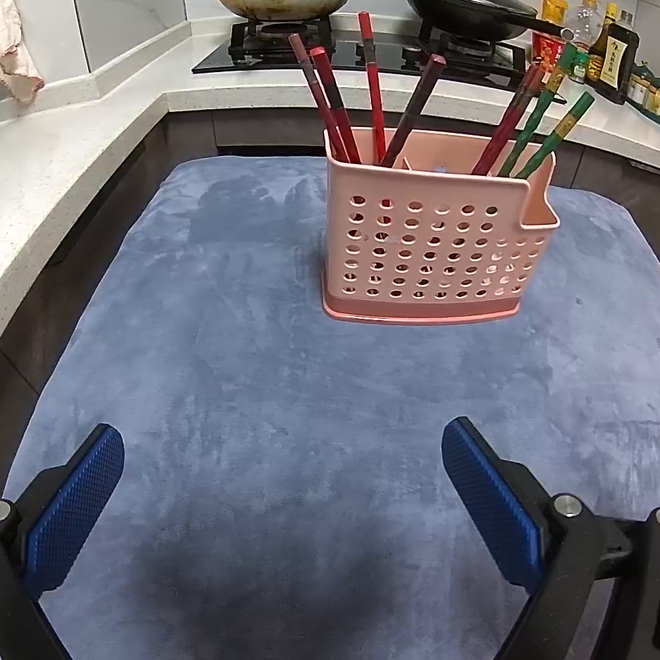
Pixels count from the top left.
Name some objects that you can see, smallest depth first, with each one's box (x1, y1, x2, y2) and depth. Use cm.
green chopstick: [496, 43, 577, 177]; 16.8 cm
red chopstick: [309, 46, 361, 164]; 17.1 cm
green chopstick: [515, 92, 595, 179]; 17.5 cm
red chopstick: [471, 63, 546, 176]; 22.3 cm
pink plastic basket: [323, 131, 559, 324]; 26.8 cm
black gas stove: [192, 19, 526, 90]; 75.3 cm

